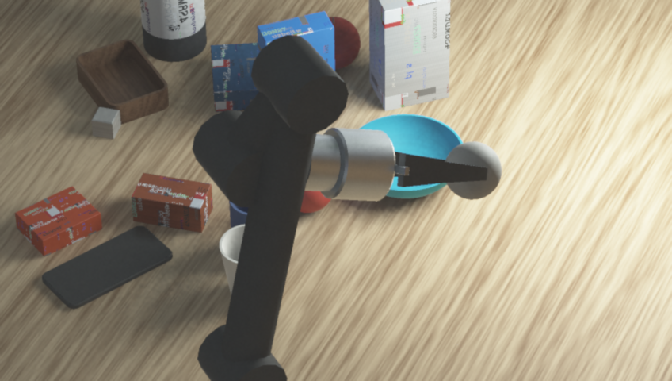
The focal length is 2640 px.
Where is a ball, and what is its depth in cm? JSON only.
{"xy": [478, 159], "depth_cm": 299.5}
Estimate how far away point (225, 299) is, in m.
3.27
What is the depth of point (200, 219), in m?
3.35
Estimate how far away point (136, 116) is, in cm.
353.9
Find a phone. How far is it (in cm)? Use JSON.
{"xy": [107, 267], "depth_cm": 331.2}
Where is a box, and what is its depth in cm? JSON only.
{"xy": [233, 75], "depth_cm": 355.5}
